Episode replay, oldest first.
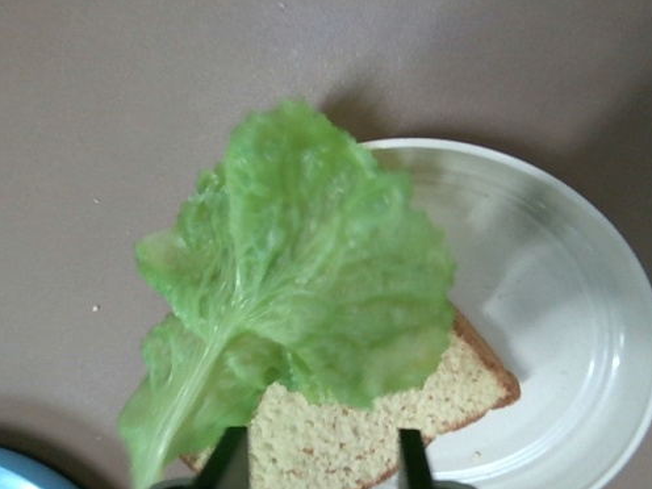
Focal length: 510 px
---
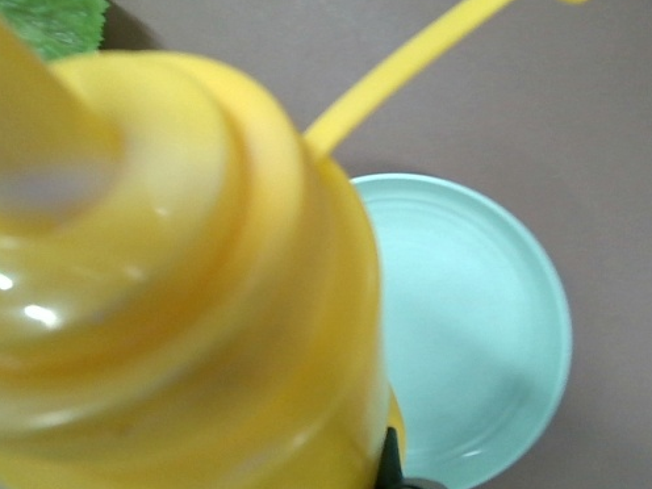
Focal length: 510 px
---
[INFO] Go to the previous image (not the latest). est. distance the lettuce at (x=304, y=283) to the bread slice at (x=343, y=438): 96 millimetres
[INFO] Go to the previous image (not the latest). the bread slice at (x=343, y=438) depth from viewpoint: 227 millimetres
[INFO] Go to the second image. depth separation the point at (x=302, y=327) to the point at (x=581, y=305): 226 millimetres
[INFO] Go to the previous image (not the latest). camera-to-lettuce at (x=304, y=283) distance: 169 millimetres
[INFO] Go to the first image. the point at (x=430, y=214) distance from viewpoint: 207 millimetres
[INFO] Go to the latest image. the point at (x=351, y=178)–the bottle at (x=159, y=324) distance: 262 millimetres
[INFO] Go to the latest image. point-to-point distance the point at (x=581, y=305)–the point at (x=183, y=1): 303 millimetres
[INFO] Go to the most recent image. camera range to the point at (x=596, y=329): 297 millimetres
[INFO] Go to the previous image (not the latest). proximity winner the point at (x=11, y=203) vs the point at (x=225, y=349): the point at (x=225, y=349)
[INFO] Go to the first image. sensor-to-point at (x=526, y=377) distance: 224 millimetres
